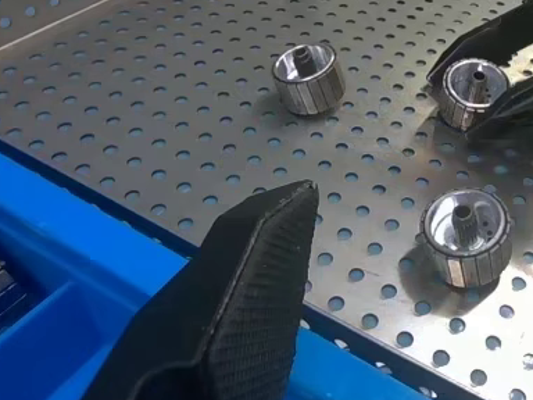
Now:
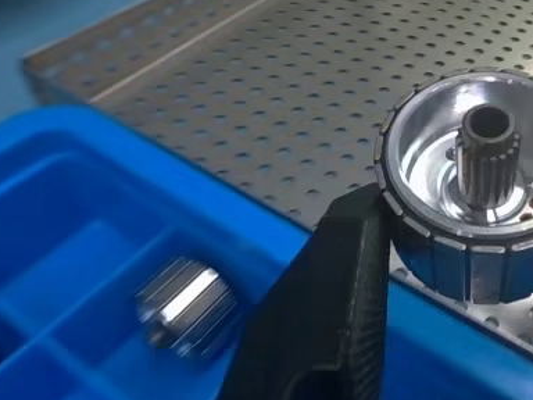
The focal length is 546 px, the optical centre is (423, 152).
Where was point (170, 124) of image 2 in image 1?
[14, 106]
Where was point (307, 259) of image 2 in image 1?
on the gripper
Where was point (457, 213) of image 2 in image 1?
moved
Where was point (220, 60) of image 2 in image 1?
[84, 42]
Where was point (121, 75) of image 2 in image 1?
out of view
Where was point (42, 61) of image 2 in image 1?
out of view
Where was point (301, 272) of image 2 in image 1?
on the gripper
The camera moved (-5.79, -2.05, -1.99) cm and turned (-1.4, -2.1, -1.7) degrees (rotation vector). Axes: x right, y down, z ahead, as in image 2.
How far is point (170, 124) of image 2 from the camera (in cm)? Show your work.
Same point in image 1: (14, 106)
Lens distortion: too large to triangulate
Depth ≈ 30.1 cm
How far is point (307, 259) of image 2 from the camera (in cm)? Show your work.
Same point in image 1: it moves with the camera, so can't triangulate
Depth ≈ 7.9 cm
